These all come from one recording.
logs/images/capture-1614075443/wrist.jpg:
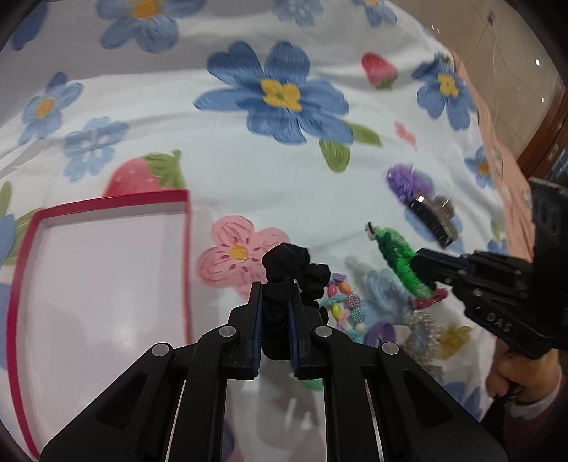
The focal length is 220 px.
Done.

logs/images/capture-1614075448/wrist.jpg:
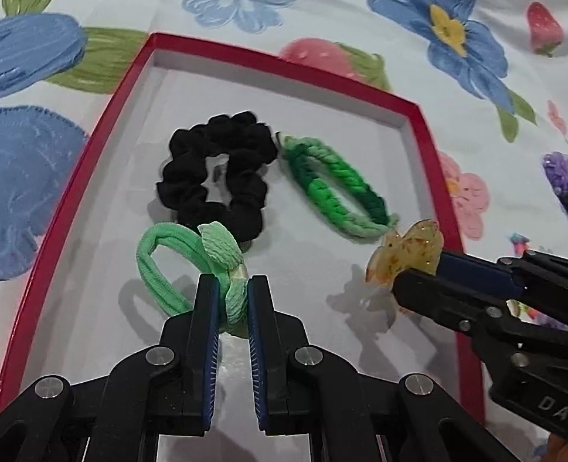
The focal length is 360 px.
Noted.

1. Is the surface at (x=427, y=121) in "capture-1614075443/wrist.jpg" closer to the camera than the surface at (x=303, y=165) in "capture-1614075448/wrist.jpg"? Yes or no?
No
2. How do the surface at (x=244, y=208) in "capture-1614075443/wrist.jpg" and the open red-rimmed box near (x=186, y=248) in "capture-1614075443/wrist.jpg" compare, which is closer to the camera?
The open red-rimmed box near (x=186, y=248) in "capture-1614075443/wrist.jpg"
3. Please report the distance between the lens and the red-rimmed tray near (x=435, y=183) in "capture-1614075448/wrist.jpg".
234 millimeters
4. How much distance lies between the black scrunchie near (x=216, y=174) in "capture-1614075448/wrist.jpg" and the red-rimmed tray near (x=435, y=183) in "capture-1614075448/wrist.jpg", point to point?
149 millimeters
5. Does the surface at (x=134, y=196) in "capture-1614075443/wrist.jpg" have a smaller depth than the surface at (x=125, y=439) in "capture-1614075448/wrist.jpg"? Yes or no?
No
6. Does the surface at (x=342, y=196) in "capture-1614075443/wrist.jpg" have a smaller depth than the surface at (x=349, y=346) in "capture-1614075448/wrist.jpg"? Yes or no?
No
